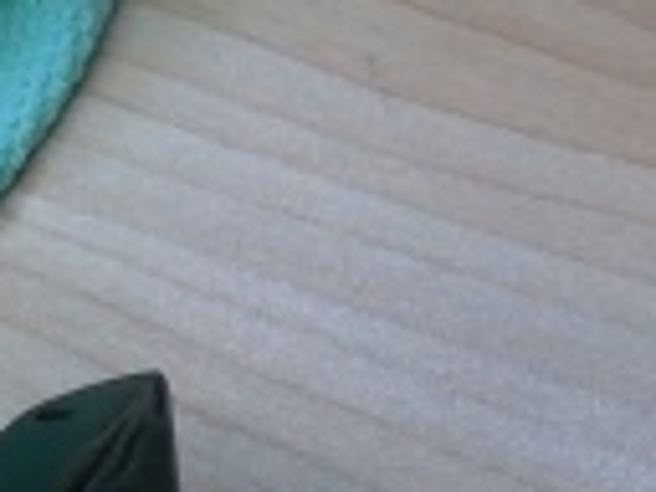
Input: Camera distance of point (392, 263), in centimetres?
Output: About 12.0cm.
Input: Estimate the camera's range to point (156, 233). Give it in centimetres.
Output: About 12.6cm.
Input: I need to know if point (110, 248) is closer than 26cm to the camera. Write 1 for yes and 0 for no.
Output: 1
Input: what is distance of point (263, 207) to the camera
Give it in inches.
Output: About 5.0in.
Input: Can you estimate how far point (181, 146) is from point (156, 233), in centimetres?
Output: About 1.2cm.
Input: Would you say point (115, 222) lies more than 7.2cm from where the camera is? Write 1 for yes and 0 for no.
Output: 1
